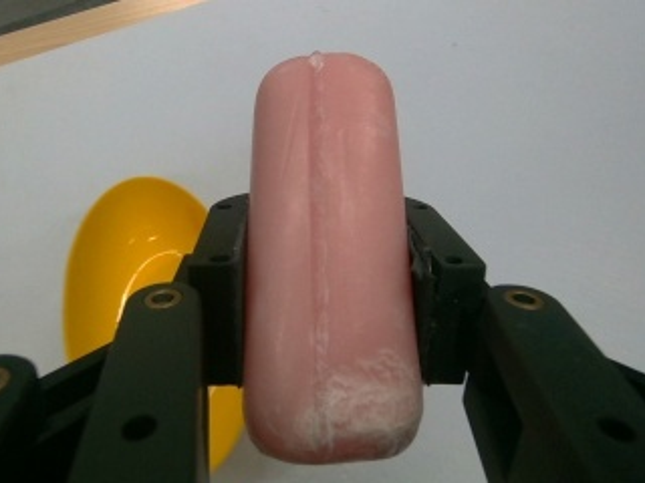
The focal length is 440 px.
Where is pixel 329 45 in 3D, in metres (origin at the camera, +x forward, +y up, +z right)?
(0.322, 0.145, 0.005)

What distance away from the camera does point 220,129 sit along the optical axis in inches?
11.05

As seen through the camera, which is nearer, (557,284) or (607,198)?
(557,284)

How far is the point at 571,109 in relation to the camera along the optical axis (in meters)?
0.31

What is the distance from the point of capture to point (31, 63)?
0.971 feet

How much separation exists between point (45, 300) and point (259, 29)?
9.46 inches

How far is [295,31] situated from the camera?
32.8 centimetres

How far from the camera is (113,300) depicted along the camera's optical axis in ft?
0.63

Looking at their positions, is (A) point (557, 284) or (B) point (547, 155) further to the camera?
(B) point (547, 155)

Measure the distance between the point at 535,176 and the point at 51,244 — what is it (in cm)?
29.1

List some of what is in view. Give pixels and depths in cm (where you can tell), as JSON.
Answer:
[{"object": "pink sausage", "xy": [327, 264]}, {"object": "mat", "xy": [571, 121], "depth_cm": 30.1}]

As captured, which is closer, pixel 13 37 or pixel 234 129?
pixel 234 129

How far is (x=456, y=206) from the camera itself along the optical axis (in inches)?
10.43

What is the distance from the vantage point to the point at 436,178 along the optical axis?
0.27 metres

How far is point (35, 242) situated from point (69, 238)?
0.02 metres

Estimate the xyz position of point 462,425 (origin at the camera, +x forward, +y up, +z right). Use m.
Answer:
(0.209, -0.086, 0.065)

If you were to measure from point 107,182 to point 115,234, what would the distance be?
79 mm

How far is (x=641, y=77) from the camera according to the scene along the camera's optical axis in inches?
12.66
